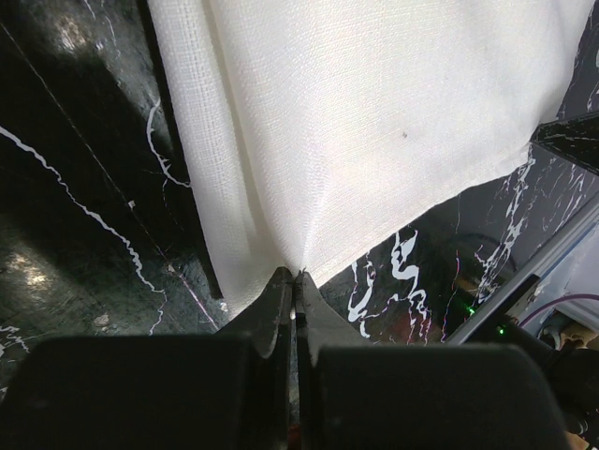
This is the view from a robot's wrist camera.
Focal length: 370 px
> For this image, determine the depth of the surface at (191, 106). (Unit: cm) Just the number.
10.4
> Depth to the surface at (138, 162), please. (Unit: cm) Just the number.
10.4
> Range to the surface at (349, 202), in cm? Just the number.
16.2
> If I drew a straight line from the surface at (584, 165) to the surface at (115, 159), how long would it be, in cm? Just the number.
26.8
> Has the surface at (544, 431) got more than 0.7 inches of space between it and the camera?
Yes.
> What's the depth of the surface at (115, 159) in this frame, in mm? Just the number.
100
